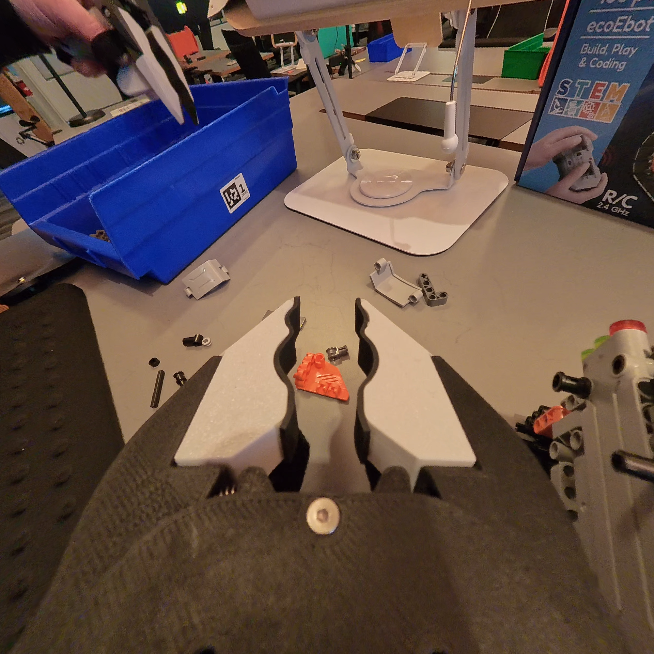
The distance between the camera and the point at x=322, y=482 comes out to 15.8 cm.
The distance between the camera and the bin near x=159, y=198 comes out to 25.4 cm.
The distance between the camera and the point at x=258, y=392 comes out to 7.9 cm.
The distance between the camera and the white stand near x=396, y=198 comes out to 30.5 cm.
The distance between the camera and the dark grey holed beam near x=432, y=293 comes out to 21.8 cm.
